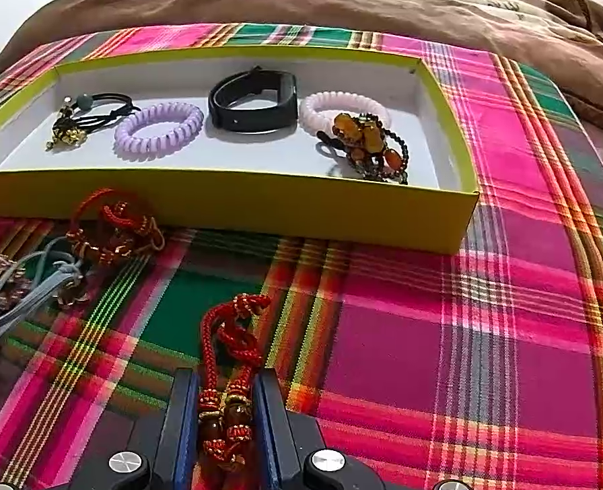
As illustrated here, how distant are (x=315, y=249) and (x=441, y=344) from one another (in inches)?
2.52

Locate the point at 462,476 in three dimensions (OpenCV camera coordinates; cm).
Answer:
(5.4, 7.0, 10.9)

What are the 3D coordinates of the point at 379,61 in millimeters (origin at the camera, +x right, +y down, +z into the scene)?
(57, -122, 257)

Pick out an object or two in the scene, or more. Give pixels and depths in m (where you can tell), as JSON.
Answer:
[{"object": "plaid cloth", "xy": [460, 352], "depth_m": 0.140}, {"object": "amber bead bracelet", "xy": [366, 143]}, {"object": "red knotted cord bracelet", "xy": [228, 338]}]

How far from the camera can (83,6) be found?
0.694 m

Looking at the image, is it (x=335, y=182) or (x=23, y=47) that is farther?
(x=23, y=47)

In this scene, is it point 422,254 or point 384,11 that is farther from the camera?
point 384,11

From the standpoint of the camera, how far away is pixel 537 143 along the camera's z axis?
248 millimetres

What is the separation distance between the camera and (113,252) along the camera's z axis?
158 millimetres

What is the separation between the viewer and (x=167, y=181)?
0.517ft

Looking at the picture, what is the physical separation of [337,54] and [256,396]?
23.1 centimetres

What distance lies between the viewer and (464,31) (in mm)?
648

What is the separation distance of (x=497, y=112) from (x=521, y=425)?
9.01 inches

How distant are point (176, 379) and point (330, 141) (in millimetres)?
155

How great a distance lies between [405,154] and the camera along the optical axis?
20.2cm

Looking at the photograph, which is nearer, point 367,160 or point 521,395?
point 521,395

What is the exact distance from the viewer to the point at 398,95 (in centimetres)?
26.3

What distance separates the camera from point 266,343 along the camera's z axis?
0.140 metres
